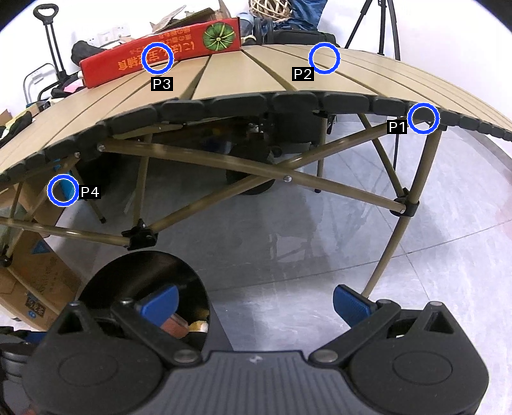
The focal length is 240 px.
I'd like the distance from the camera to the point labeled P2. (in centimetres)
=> 24.1
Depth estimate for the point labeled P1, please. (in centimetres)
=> 12.3
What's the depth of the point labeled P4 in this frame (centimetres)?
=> 89.1
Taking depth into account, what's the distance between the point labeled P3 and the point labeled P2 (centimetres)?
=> 31.6
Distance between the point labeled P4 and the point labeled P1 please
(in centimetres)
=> 134.2
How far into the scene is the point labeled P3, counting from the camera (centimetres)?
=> 34.1
